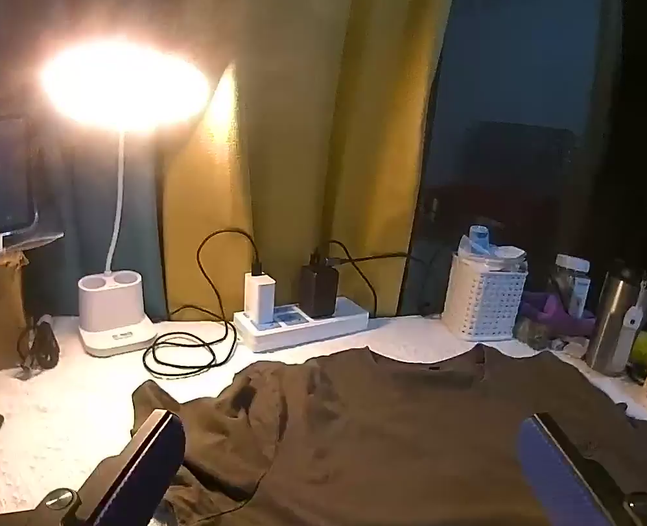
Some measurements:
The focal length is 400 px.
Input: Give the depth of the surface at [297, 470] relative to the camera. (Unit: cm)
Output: Approximately 30.2 centimeters.
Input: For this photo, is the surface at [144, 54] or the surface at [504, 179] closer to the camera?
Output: The surface at [144, 54].
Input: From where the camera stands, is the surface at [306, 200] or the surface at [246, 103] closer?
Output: The surface at [246, 103].
